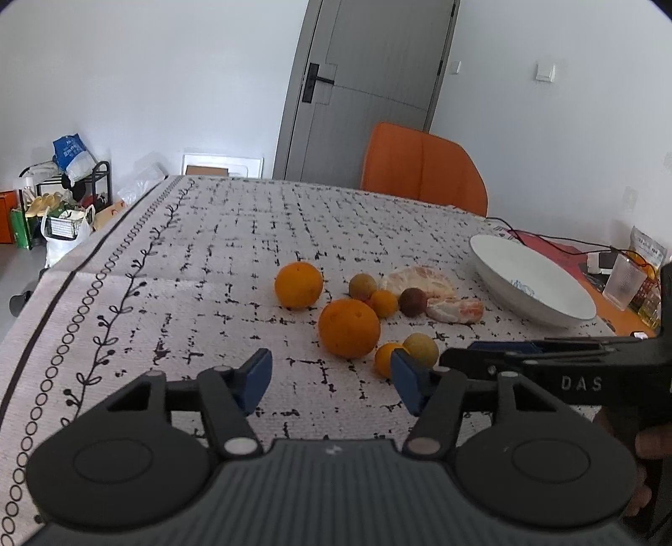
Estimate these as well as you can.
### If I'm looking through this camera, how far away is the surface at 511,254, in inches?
~16.5 in

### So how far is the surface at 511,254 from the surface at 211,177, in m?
~0.521 m

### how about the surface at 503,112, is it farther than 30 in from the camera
yes

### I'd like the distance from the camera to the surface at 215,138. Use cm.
~151.2 cm

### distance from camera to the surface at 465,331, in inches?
~10.6 in

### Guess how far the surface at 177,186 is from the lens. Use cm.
~44.1 cm

